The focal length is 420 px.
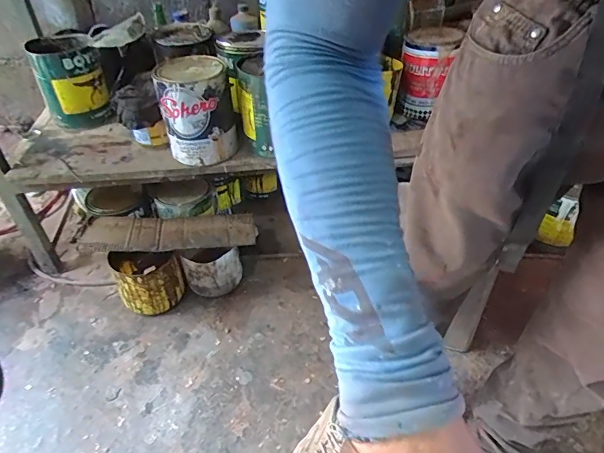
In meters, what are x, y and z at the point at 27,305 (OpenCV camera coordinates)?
(-0.752, 0.216, 1.144)

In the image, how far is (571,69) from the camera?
380 millimetres

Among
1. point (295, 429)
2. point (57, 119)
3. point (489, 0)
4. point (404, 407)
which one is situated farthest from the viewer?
point (57, 119)

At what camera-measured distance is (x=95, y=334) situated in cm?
105.8

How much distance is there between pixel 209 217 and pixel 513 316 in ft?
2.90

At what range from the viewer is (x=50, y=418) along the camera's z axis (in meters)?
0.90

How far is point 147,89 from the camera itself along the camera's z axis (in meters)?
1.00

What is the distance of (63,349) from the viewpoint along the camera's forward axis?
1.02m

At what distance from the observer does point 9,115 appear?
4.510ft

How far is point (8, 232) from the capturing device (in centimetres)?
134.8

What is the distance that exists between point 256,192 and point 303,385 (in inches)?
27.04

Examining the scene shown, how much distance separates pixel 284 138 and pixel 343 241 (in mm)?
79

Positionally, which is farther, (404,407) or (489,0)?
(489,0)

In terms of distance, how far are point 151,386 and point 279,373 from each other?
29.1cm

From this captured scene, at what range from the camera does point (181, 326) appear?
3.538ft

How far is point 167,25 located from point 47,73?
35.8 centimetres

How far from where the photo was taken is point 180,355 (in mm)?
1009

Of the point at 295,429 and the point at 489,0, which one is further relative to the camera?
the point at 295,429

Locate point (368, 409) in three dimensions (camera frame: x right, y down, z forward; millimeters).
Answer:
(36, 99, 225)

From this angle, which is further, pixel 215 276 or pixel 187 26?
pixel 187 26

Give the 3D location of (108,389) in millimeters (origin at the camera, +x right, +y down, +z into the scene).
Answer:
(-436, 367, 939)

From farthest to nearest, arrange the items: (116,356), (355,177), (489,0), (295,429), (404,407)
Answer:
(116,356), (295,429), (489,0), (355,177), (404,407)

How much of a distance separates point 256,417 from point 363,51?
32.20 inches
